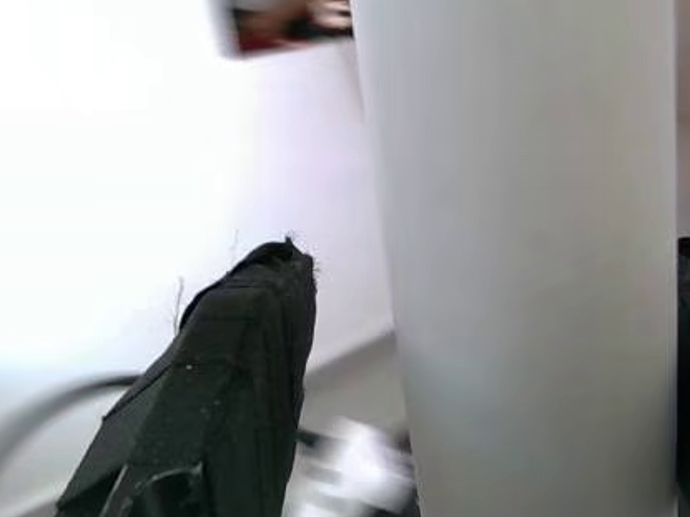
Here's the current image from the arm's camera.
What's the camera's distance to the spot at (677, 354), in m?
About 0.077 m.

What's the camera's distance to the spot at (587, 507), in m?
About 0.075 m.

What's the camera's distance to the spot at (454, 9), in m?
About 0.061 m.

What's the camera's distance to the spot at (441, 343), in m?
About 0.076 m.

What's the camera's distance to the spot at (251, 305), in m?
About 0.082 m.

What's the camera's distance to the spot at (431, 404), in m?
About 0.081 m.

